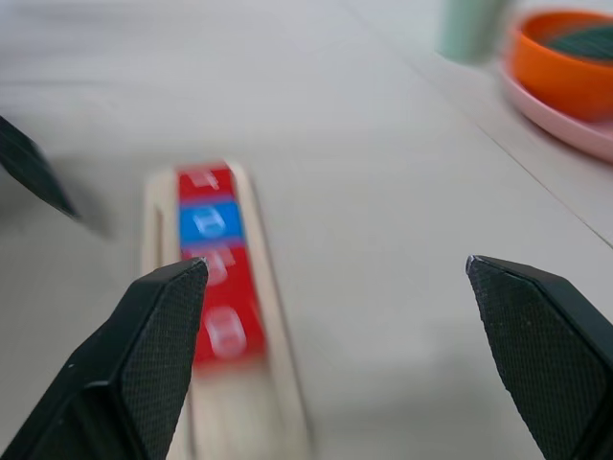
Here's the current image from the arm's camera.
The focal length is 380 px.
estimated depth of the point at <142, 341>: 6.3 centimeters
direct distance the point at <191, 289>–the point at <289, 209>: 12.3 centimeters
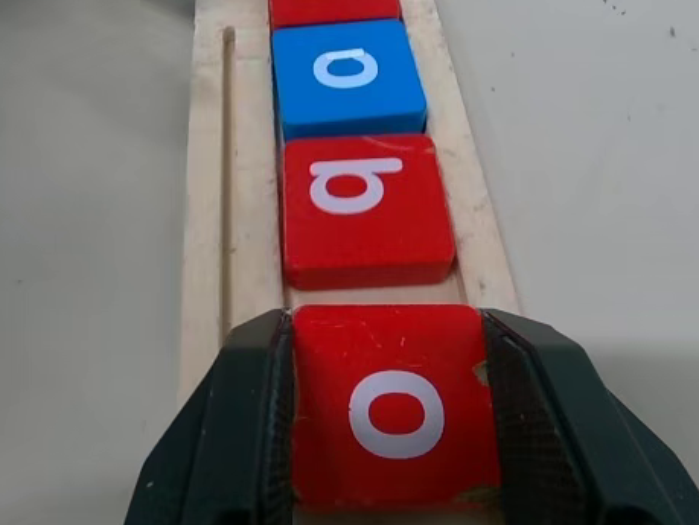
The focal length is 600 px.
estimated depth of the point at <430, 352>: 9.2 centimeters
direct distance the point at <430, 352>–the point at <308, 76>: 6.8 centimeters
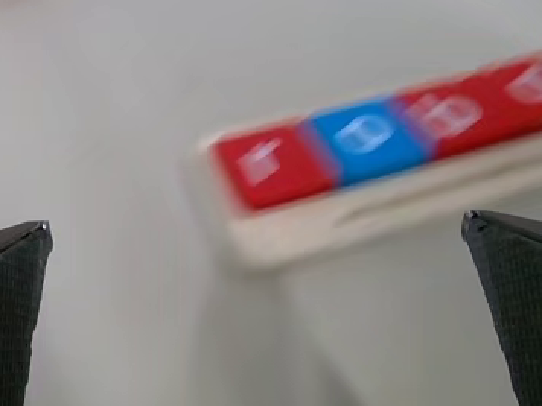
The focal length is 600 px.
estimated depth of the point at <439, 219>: 17.9 centimeters
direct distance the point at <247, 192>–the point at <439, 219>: 5.6 centimeters
